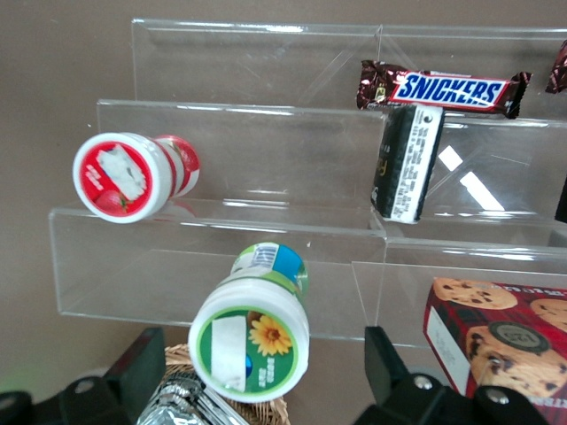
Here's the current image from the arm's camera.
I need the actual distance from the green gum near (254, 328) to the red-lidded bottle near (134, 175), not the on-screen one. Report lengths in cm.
Roughly 11.8 centimetres

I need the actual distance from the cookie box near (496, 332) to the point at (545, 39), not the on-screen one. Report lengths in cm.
Roughly 30.6 centimetres

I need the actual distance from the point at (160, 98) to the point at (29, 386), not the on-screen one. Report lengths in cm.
Roughly 42.0 centimetres

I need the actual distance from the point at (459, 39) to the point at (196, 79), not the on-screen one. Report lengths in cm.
Roughly 26.2 centimetres

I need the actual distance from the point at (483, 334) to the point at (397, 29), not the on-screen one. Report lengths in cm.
Roughly 28.8 centimetres

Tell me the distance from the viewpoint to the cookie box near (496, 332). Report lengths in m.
Roughly 0.164 metres

